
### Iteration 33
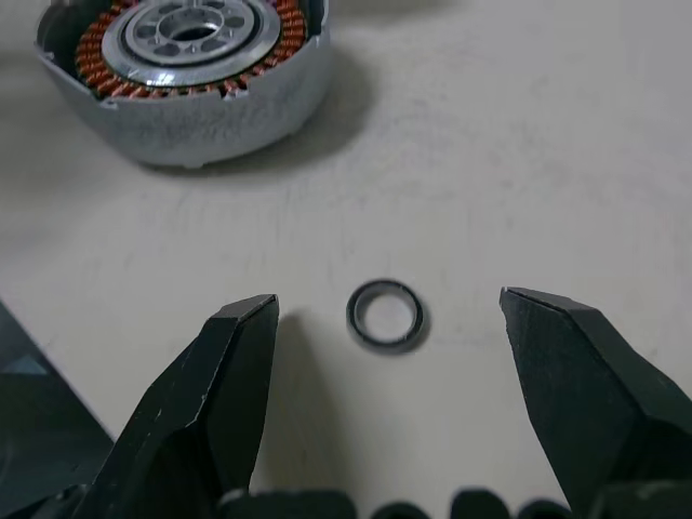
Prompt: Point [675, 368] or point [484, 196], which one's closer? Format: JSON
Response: {"result": "point [675, 368]"}

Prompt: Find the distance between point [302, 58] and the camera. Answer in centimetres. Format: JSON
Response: {"result_cm": 13.0}

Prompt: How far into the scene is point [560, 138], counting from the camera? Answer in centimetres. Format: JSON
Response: {"result_cm": 14.5}

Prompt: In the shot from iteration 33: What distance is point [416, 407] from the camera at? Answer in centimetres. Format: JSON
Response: {"result_cm": 9.8}

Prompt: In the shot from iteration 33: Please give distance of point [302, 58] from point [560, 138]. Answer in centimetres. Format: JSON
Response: {"result_cm": 9.1}


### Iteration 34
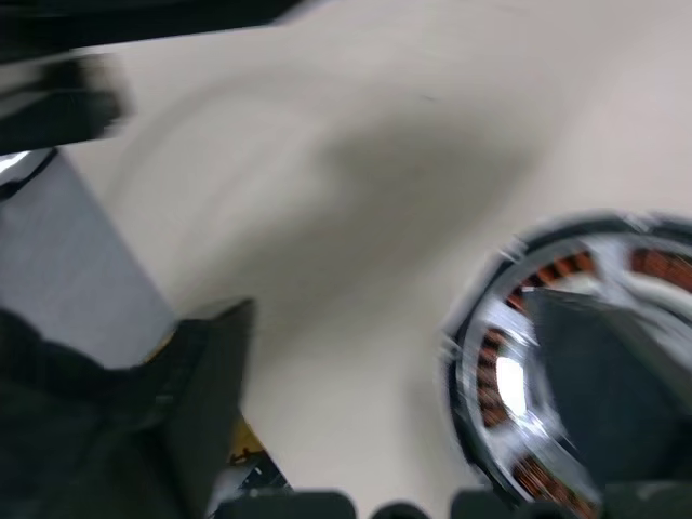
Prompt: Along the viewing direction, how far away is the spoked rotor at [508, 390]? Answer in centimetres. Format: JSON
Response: {"result_cm": 11.6}

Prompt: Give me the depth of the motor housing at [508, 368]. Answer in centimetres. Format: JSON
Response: {"result_cm": 11.8}

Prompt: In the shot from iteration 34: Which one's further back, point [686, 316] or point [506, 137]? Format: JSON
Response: {"result": "point [506, 137]"}

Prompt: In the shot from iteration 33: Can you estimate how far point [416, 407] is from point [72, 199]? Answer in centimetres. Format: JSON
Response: {"result_cm": 12.0}


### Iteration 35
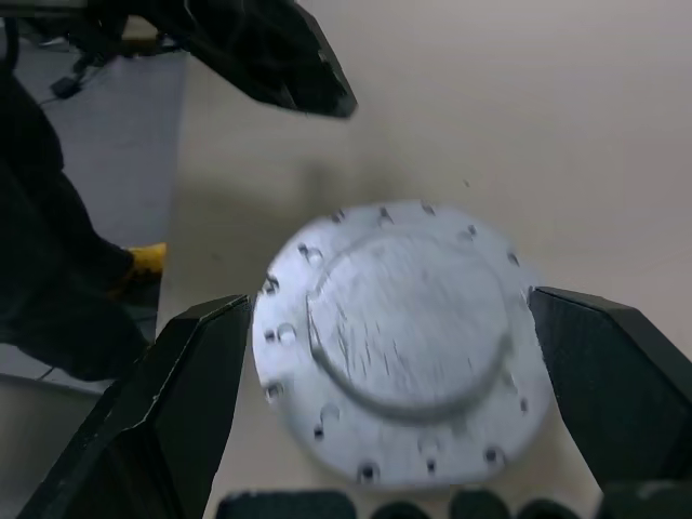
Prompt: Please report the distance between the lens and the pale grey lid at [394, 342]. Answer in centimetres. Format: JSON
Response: {"result_cm": 10.9}

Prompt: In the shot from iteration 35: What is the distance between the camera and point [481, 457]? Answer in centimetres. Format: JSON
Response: {"result_cm": 10.3}


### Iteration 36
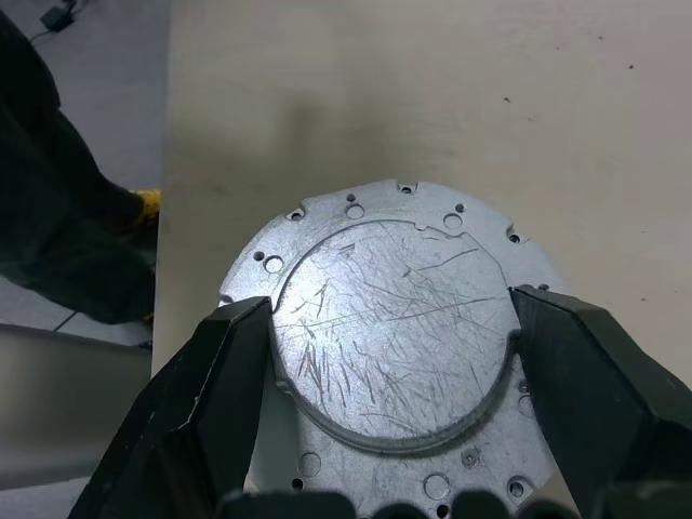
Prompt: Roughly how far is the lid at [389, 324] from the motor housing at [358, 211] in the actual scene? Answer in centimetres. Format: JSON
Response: {"result_cm": 3.2}

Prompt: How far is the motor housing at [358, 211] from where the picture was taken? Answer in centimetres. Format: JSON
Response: {"result_cm": 11.1}

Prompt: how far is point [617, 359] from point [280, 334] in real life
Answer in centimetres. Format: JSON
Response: {"result_cm": 6.5}

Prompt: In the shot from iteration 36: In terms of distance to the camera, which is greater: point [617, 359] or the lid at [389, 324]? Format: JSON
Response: {"result": "lid at [389, 324]"}

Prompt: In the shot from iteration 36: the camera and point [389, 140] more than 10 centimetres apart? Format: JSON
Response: {"result": true}


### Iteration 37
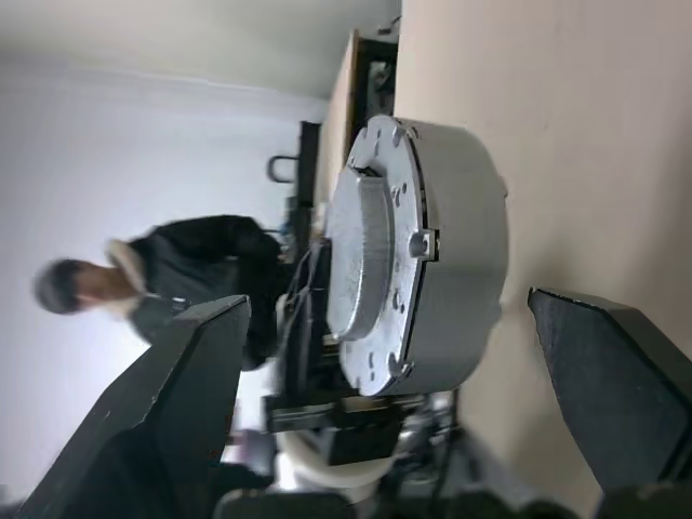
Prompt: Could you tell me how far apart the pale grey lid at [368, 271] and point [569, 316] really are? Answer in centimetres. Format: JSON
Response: {"result_cm": 4.8}

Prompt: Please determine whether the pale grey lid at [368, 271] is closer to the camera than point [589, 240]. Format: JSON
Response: {"result": true}

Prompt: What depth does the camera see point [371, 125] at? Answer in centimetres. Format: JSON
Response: {"result_cm": 14.1}

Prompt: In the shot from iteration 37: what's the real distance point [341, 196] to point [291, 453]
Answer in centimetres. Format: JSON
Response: {"result_cm": 12.1}

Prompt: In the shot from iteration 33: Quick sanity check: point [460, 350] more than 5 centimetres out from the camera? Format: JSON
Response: {"result": true}

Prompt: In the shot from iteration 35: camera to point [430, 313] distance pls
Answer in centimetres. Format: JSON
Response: {"result_cm": 10.8}

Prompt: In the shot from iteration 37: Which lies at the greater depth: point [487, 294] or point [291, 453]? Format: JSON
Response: {"result": "point [291, 453]"}

